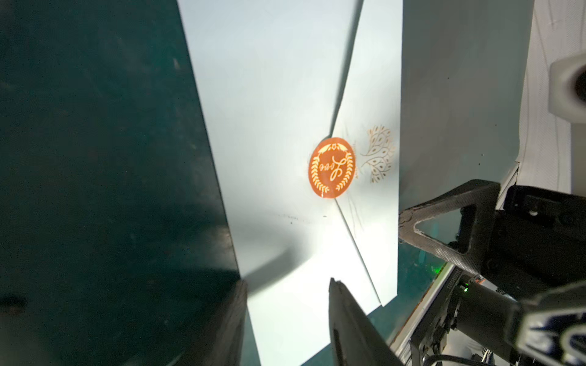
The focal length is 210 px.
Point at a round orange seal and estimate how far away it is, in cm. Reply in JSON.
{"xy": [332, 156], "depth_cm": 11.0}
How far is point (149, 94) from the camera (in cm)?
6.3
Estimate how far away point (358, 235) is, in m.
0.14
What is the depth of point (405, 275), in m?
0.19
